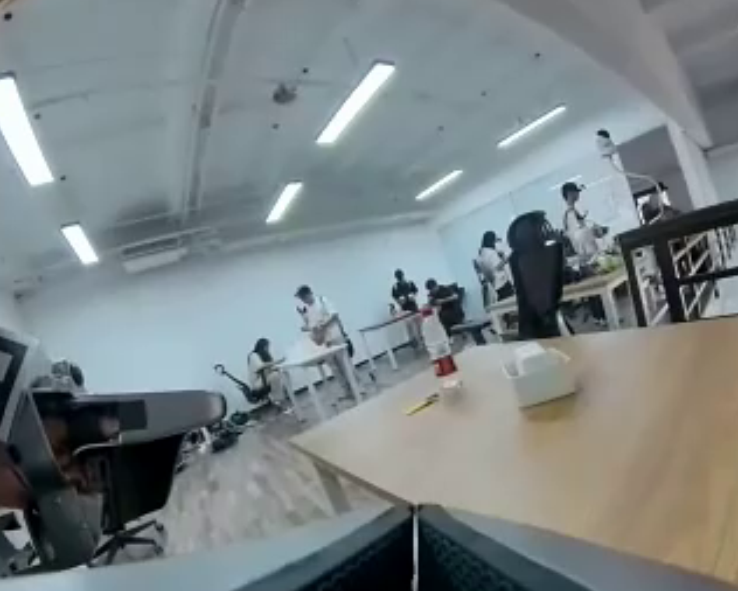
Q: From where this photo was taken, how far away is the surface at (x=388, y=220)? Reply in plain English.
A: I'd estimate 21.6 feet.
Q: Guess how far the surface at (x=442, y=106) is from the lens. Reply in plain English.
A: Maybe 16.5 feet.
Q: Identify the one closer to the camera: the surface at (x=328, y=174) or the surface at (x=542, y=153). Reply in plain English.
A: I'd say the surface at (x=542, y=153).
Q: In this picture, how far from the camera is the surface at (x=145, y=330)? Reply in plain English.
A: That's 17.1 feet.
Q: Give me the depth of the surface at (x=559, y=131). Reply in plain English.
A: Approximately 16.4 feet.
Q: what is distance of the surface at (x=510, y=43) to the camera
Reply in plain English.
A: It's roughly 12.4 feet from the lens.
Q: How far apart are the surface at (x=328, y=174) and the surface at (x=510, y=43) in real space, point to point? Reply in plain English.
A: Close to 11.4 feet.
